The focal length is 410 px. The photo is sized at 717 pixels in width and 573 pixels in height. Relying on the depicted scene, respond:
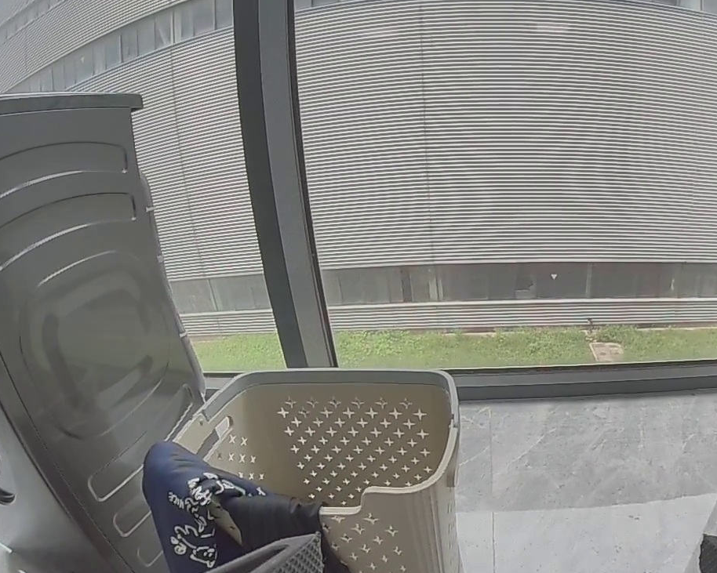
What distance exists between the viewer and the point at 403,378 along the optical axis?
622 mm

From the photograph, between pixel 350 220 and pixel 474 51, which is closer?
pixel 474 51

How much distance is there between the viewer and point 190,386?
2.782 ft

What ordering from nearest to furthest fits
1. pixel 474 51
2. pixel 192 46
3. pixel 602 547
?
pixel 602 547, pixel 474 51, pixel 192 46

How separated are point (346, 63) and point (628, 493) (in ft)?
3.912

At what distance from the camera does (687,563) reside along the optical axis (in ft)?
1.465

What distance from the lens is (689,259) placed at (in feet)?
2.856

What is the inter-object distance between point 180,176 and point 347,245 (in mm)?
533

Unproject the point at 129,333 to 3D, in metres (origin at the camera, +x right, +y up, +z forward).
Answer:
(-0.408, -0.072, 0.716)

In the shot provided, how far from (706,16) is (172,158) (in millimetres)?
1467

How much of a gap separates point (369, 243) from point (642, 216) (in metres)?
0.734

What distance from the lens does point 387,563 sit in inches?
17.50

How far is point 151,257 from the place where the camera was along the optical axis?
0.776 meters

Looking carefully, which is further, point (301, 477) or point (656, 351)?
point (656, 351)

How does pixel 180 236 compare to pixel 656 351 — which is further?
pixel 180 236

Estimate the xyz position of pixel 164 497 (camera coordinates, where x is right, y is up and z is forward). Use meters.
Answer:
(-0.249, -0.240, 0.460)

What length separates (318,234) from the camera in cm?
114.9

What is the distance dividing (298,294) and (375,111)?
490mm

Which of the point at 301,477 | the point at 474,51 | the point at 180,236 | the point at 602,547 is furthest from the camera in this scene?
the point at 180,236

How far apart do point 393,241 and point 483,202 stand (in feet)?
0.847

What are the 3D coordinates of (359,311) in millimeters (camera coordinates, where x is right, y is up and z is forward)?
(2, -71, 1194)

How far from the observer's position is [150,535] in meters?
0.670

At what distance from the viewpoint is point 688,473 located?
24.84 inches
